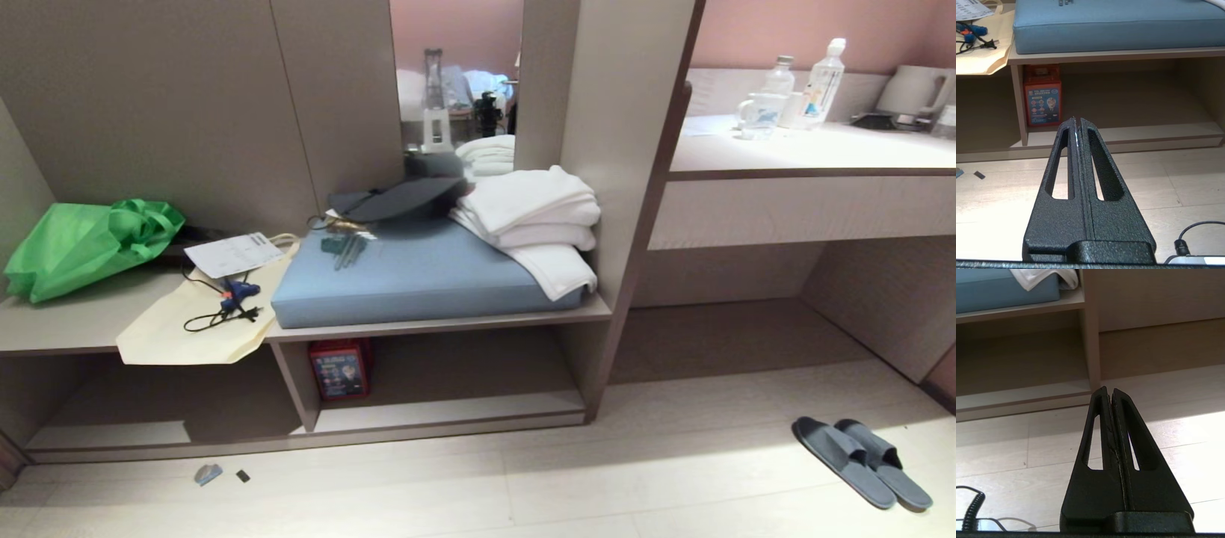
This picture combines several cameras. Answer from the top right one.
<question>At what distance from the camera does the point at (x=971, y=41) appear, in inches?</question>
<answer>Roughly 26.4 in</answer>
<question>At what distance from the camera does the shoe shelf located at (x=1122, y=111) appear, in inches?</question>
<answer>Roughly 42.3 in</answer>
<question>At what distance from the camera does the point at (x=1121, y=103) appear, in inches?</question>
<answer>Roughly 44.0 in</answer>
